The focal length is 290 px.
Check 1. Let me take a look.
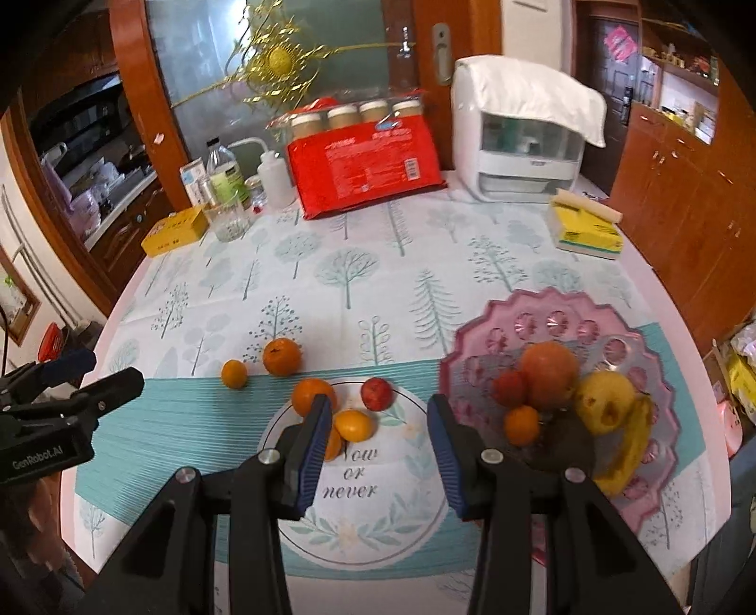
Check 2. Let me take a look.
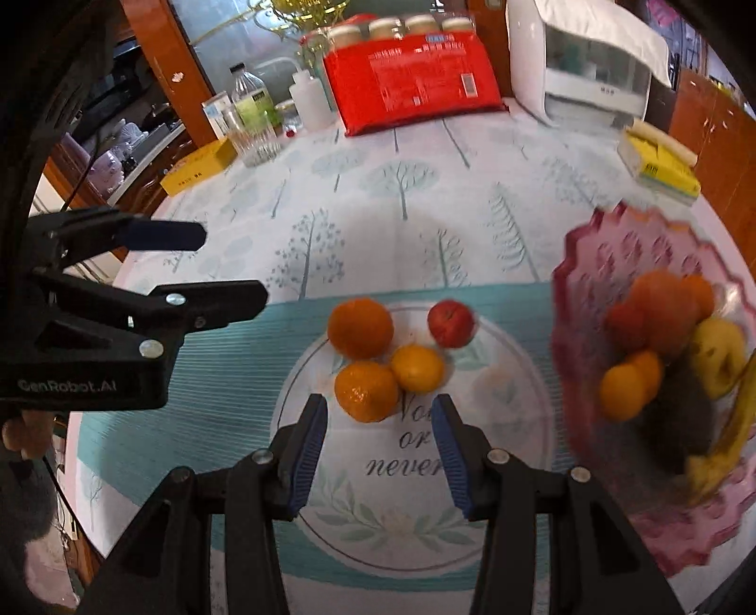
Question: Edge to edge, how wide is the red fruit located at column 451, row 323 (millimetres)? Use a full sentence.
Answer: Side to side, the width of the red fruit located at column 451, row 323 is about 34 millimeters.

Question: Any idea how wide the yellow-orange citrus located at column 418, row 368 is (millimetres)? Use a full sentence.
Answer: The yellow-orange citrus located at column 418, row 368 measures 37 millimeters across.

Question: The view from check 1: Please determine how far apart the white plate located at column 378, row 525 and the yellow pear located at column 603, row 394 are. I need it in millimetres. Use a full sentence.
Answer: Taking depth into account, the white plate located at column 378, row 525 and the yellow pear located at column 603, row 394 are 244 millimeters apart.

